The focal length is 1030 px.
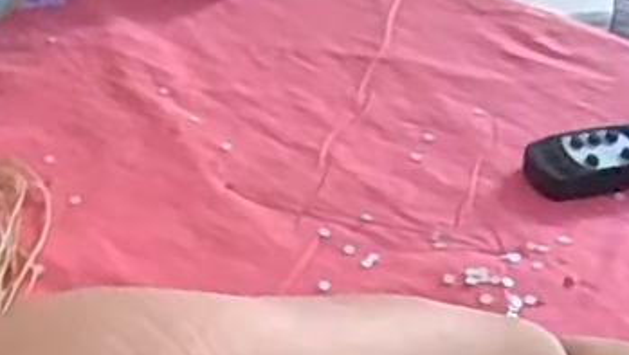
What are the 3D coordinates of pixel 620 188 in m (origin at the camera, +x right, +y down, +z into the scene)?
(0.156, 0.005, 0.536)

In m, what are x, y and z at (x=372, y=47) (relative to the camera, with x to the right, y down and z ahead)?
(0.036, -0.081, 0.645)

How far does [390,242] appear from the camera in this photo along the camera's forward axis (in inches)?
19.71

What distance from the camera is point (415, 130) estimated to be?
1.885ft

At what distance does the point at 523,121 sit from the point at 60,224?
0.26 m

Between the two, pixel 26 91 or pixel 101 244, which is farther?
pixel 26 91

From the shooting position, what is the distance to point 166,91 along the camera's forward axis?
1.948ft

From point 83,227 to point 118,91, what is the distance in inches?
4.67

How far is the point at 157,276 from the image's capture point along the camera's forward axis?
0.49 meters

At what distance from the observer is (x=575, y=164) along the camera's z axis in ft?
1.75

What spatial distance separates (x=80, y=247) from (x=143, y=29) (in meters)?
0.20

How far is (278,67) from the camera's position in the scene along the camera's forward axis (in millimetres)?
622

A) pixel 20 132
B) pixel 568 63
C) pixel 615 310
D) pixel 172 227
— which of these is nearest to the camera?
pixel 615 310

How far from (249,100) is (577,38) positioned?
21.5cm

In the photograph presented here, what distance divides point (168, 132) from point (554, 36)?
25.8cm

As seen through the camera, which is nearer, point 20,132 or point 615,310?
point 615,310

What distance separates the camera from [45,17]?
0.66m

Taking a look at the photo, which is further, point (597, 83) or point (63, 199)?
point (597, 83)

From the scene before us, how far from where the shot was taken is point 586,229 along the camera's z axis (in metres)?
0.51

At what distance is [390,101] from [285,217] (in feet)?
0.40

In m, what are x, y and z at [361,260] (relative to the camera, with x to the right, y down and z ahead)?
(0.022, 0.039, 0.493)

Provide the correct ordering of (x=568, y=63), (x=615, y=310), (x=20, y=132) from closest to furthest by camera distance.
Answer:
(x=615, y=310)
(x=20, y=132)
(x=568, y=63)

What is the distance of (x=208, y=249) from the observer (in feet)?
1.64
